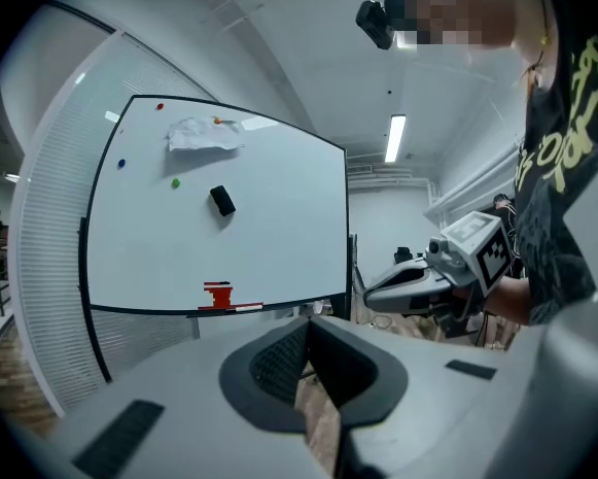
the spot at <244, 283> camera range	20.8 inches.
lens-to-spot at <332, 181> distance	30.0 inches.
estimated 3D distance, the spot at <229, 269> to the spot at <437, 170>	173.4 inches.
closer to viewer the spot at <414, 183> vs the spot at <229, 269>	The spot at <229, 269>.
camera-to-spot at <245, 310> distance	20.1 inches.
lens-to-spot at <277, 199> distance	24.1 inches.
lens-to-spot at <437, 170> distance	104.5 inches.
